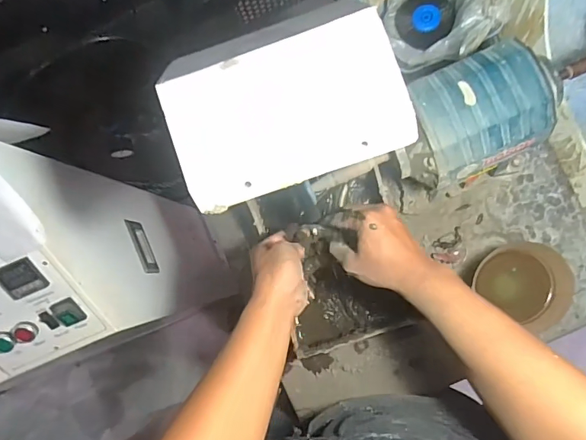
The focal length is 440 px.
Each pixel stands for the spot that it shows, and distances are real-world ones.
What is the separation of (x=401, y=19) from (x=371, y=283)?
1.350 feet

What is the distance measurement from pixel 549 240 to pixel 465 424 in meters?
0.307

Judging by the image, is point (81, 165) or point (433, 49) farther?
point (81, 165)

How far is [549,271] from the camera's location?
22.66 inches

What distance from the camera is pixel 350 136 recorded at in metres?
0.366

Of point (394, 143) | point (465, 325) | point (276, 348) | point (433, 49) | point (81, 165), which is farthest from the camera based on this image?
point (81, 165)

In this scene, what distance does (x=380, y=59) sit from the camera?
0.358 meters

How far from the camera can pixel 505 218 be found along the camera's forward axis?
25.54 inches

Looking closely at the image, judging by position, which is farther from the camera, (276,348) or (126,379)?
(126,379)

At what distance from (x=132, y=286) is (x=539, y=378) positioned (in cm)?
62.0

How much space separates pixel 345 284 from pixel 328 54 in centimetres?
36.9

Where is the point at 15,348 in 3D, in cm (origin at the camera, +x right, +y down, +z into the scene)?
(-38.9, 18.2, 62.8)

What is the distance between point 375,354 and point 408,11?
510 millimetres

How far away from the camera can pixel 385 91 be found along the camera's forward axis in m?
0.357

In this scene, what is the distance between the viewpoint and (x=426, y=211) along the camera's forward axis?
659mm

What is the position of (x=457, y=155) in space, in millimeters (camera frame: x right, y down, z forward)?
(186, -71, 497)

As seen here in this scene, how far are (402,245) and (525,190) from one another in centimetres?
29.6

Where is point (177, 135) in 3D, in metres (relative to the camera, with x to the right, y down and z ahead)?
(-0.093, -0.068, 0.369)

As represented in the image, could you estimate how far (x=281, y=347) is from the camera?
0.478 m

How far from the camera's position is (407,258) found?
470mm

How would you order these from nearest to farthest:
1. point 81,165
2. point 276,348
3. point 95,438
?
point 276,348 < point 81,165 < point 95,438

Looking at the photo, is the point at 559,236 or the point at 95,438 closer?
the point at 559,236

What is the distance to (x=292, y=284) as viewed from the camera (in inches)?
19.79
